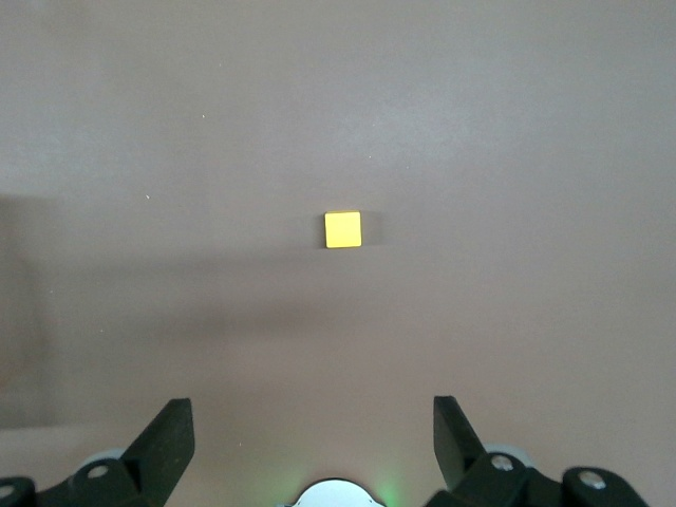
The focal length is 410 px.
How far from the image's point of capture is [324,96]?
0.60 metres

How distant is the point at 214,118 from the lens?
1.992 ft

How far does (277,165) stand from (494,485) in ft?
1.87

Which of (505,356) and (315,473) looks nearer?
(505,356)

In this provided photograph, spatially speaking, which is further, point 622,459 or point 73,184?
point 622,459

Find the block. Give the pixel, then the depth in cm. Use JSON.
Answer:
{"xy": [343, 228], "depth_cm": 59.1}

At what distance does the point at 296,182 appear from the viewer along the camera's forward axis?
622mm

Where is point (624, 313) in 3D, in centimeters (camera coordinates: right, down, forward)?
(45.6, 9.3, 64.9)

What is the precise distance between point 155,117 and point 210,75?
105mm

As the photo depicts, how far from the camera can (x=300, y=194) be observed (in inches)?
24.61

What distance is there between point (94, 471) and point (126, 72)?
0.64 meters

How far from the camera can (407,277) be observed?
64.5 cm

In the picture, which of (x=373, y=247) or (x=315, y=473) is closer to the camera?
(x=373, y=247)

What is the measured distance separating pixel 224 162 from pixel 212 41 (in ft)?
0.56

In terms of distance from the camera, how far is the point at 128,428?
0.70 m

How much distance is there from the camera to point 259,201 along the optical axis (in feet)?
2.06

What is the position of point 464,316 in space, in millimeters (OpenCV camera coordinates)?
(198, 98, 655)

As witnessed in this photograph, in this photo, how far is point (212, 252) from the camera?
0.64 meters
